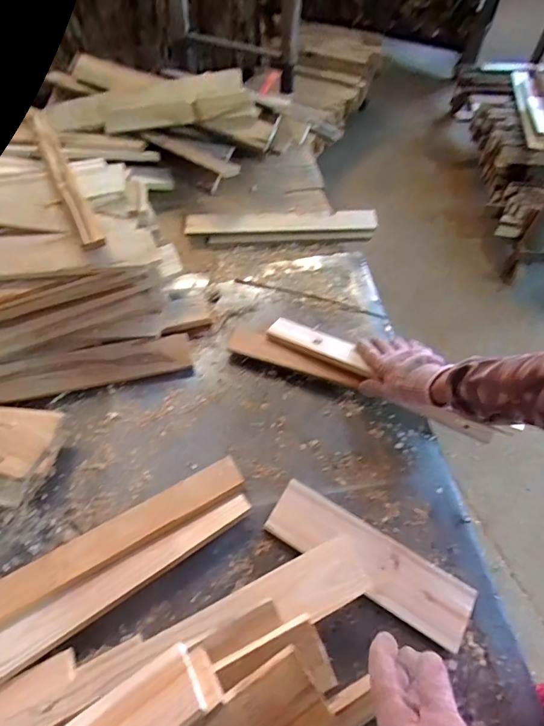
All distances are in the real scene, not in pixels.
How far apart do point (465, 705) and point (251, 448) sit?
414 millimetres

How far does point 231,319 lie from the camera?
81.2cm

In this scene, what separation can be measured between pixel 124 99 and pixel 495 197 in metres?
1.33

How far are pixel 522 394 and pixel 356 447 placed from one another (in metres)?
0.28

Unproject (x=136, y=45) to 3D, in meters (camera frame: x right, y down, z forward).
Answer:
(-0.632, -1.480, 1.986)

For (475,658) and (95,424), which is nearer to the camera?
(475,658)

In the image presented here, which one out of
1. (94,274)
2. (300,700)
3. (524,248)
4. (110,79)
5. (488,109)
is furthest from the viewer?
(488,109)

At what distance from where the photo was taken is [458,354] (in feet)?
6.06

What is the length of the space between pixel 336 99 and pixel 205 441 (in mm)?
2028

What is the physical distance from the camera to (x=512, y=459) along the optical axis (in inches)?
51.68

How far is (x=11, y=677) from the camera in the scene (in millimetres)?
501

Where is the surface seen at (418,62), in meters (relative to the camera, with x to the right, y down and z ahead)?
(0.799, -1.633, 2.314)

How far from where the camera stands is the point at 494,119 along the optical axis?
164.5 centimetres

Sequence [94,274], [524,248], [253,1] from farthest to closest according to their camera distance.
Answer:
[253,1] > [524,248] > [94,274]

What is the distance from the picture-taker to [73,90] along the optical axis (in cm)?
101.8

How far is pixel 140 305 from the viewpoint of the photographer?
770 millimetres

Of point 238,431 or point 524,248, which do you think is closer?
point 238,431

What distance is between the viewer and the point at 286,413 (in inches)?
27.98

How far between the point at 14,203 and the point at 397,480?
79.0cm

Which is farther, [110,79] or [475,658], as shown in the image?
[110,79]

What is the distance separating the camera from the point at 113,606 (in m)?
0.55

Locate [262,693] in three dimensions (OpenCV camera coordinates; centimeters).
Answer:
(-0.9, 31.3, 40.3)

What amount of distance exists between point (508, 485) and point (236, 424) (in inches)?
40.99
